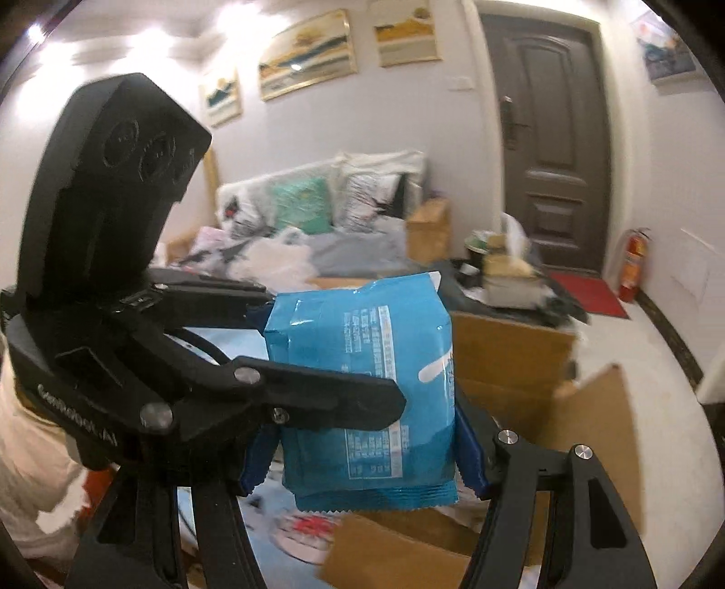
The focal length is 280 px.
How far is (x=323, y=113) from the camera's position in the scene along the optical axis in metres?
1.574

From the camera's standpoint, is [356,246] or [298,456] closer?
[298,456]

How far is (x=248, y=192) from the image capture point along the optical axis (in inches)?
76.15

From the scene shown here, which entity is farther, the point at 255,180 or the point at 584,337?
the point at 255,180

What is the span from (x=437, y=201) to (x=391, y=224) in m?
0.302

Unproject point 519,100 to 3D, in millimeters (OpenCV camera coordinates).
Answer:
(1057, -1392, 1242)

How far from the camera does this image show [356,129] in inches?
61.87

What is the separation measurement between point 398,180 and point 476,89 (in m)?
0.808

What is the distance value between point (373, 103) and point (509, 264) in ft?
5.438

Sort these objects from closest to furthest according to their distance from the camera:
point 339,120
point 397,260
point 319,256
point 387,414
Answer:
point 387,414 < point 397,260 < point 319,256 < point 339,120

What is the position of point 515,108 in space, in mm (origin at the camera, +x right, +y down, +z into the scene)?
(1025, -1342, 1284)

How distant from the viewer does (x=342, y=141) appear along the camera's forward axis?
5.392 feet

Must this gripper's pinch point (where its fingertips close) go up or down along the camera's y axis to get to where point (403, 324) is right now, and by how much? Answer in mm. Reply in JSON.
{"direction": "up", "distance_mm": 32}

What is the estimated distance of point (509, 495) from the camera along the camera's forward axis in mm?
47

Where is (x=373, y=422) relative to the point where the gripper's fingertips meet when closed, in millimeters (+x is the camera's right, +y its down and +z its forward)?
(2, -6, -58)

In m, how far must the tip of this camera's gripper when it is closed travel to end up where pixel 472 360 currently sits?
0.139

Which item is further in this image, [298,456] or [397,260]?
[397,260]

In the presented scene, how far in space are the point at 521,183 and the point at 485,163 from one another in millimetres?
368

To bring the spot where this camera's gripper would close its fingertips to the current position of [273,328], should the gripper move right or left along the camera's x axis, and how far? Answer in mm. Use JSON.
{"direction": "left", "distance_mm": 30}

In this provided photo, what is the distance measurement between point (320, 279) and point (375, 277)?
0.366 m

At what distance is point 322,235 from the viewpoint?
5.544ft

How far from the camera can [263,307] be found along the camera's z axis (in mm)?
121

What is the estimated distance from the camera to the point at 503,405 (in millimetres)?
231

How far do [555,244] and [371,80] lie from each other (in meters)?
1.716

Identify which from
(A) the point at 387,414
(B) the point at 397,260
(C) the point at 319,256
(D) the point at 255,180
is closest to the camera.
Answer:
(A) the point at 387,414

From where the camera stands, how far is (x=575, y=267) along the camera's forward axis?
1.660m

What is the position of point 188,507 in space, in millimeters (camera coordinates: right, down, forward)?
(-211, 241, 224)
